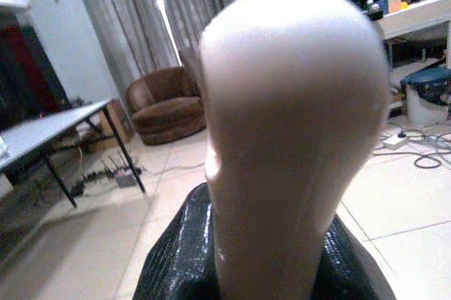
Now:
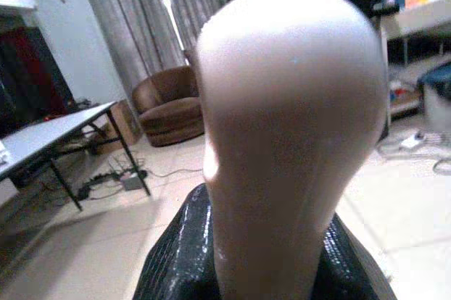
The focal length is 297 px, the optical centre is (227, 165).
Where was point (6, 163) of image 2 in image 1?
[7, 156]
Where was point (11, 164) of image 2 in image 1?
[14, 157]
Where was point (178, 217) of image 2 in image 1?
on the gripper
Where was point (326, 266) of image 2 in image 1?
on the gripper
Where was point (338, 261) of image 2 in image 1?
on the gripper
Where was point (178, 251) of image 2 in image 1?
on the gripper
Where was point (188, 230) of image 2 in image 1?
on the gripper
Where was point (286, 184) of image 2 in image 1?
on the gripper
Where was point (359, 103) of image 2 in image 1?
on the gripper
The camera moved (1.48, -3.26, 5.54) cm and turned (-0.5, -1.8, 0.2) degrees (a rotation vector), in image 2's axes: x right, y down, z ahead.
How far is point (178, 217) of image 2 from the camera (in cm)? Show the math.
Same point in image 1: it moves with the camera, so can't triangulate
Estimated depth ~ 7.0 cm
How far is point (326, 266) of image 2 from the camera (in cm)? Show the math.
Same point in image 1: it moves with the camera, so can't triangulate
Estimated depth ~ 5.9 cm
